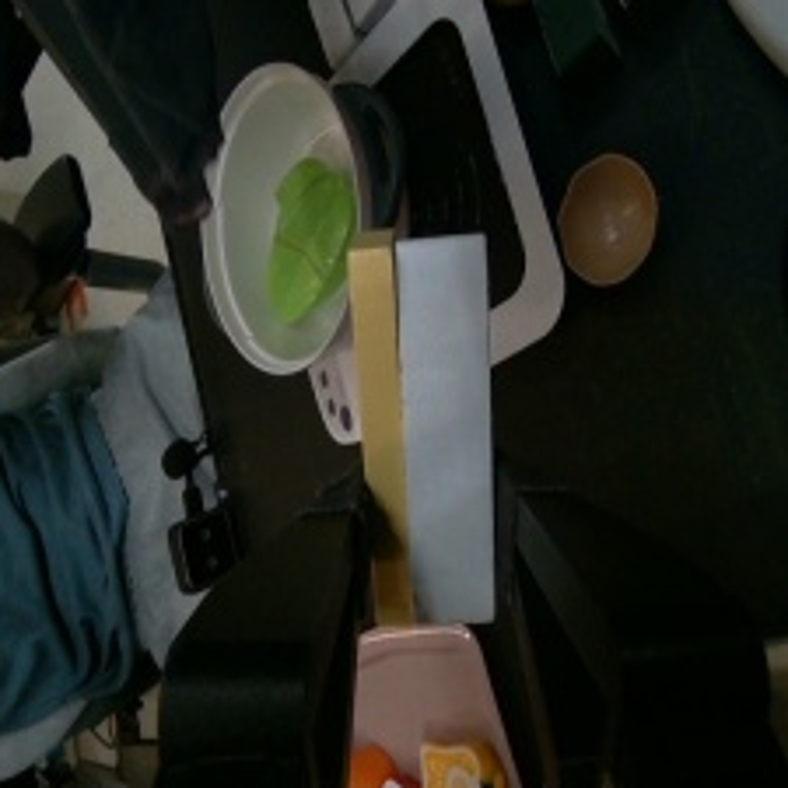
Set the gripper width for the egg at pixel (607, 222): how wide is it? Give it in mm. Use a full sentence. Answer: The real-world width of the egg at pixel (607, 222) is close to 44 mm.
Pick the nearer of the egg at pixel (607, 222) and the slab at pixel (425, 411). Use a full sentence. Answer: Weighing the egg at pixel (607, 222) against the slab at pixel (425, 411) for camera distance, the nearer is the slab.
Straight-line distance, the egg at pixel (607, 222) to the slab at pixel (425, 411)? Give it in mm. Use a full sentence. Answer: The straight-line distance between the egg at pixel (607, 222) and the slab at pixel (425, 411) is 176 mm.
